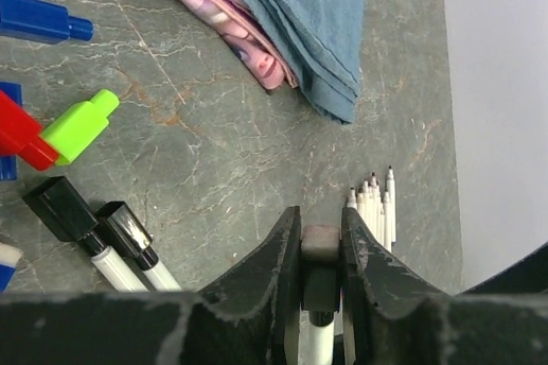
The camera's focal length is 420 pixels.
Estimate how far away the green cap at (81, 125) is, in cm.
15.1
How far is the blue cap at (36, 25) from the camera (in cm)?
15.4
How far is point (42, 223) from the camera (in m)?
0.156
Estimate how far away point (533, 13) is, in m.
0.714
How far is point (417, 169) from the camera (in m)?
0.551
